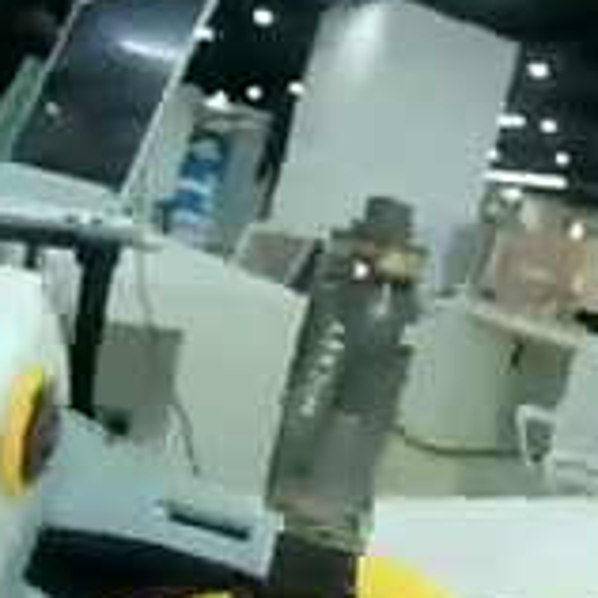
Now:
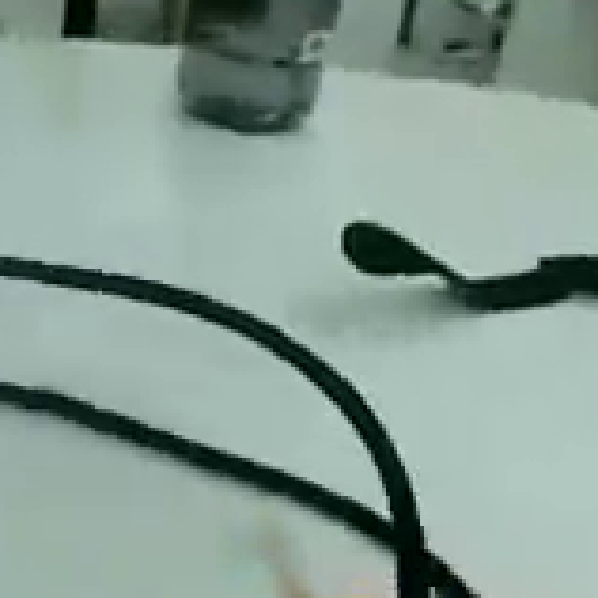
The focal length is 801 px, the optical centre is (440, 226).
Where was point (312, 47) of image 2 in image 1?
[366, 519]
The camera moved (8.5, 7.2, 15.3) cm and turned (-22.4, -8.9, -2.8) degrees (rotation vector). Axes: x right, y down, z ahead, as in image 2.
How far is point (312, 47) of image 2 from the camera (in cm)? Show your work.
Match in image 1: (366, 519)
Lens distortion: too large to triangulate
Depth: about 37.4 cm
